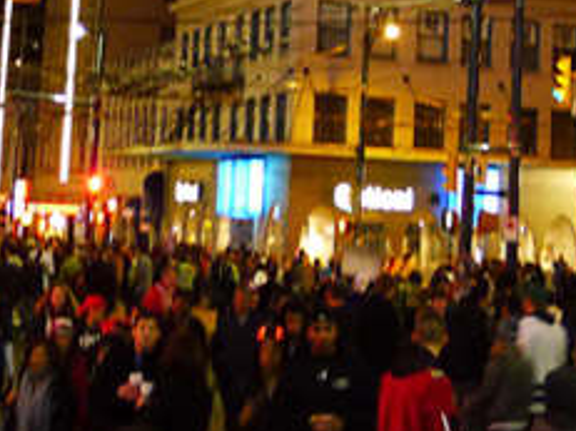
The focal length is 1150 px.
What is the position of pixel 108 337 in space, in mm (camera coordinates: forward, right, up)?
(8016, -1201, -833)

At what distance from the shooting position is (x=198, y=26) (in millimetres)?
54165

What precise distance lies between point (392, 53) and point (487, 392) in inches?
1555

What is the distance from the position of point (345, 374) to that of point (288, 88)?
40.0m

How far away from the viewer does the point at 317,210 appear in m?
45.2

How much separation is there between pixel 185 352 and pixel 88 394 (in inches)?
51.6

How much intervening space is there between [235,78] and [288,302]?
38.4 metres

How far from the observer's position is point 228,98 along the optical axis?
4997cm

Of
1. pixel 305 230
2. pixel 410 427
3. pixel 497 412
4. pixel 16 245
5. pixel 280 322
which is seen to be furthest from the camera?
pixel 305 230

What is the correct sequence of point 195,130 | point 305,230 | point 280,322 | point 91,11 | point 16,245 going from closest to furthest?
point 280,322
point 16,245
point 305,230
point 195,130
point 91,11

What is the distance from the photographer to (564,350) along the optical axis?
9.16 meters

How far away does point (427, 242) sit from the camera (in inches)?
1615

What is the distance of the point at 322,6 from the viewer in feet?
149

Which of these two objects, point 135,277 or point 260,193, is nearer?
point 135,277

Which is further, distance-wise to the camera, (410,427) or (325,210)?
(325,210)

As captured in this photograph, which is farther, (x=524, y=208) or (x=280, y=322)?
(x=524, y=208)

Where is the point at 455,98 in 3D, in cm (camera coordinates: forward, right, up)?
(4620, 672, 472)

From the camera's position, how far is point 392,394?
622 centimetres

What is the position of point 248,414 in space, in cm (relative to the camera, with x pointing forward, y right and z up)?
(721, -24, -124)

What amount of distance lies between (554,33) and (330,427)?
139ft

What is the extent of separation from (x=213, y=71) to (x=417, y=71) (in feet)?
29.9

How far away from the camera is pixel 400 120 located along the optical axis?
45.8 m

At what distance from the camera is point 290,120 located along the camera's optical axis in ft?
149
